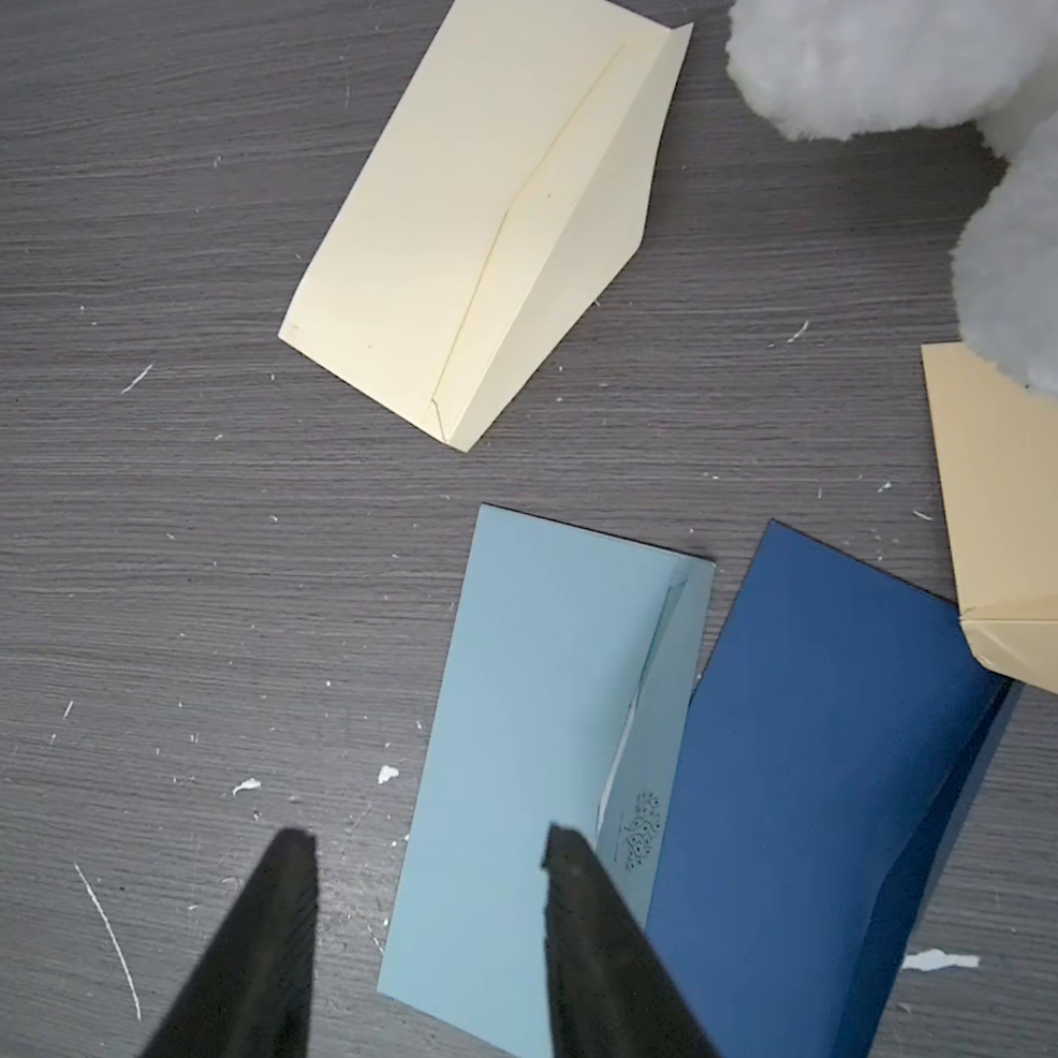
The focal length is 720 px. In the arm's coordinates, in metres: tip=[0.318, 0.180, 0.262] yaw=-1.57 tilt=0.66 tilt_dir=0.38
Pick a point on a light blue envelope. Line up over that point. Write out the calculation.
Light blue envelope: pixel (542, 694)
Where the gripper would land: (594, 653)
Error right in the picture ~ -0.024 m
Error up in the picture ~ -0.018 m
Picture right, in the arm's axes = (cos(yaw), sin(yaw)) = (cos(-1.57), sin(-1.57)) = (0.001, -1.000)
Picture up, in the arm's axes = (-sin(yaw), cos(yaw)) = (1.000, 0.001)
Move = error right * picture right + error up * picture up = -0.024 * (0.001, -1.000) + (-0.018) * (1.000, 0.001) = (-0.018, 0.024) m
Goal = tip + move = (0.318, 0.180) + (-0.018, 0.024) = (0.300, 0.204) m
Length of the move = sqrt((-0.018)**2 + 0.024**2) = 0.030 m
Lined up already (within 0.02 m)? 0.030 >= 0.02, so no
